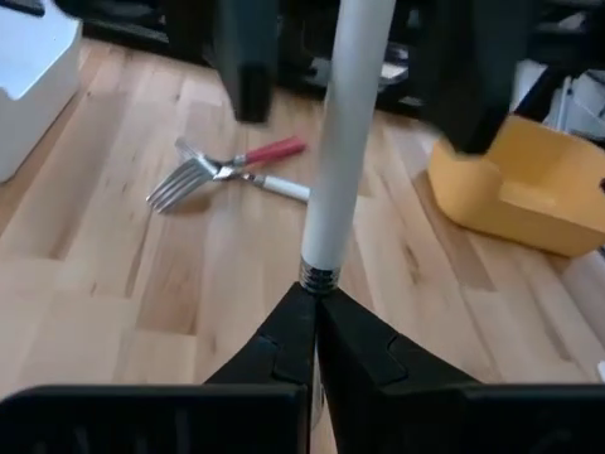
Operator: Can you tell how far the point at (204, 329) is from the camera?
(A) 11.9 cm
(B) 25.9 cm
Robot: B
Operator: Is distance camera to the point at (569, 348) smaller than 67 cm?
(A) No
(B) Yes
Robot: B
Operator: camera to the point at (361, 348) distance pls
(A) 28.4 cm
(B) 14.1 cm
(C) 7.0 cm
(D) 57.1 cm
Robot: C
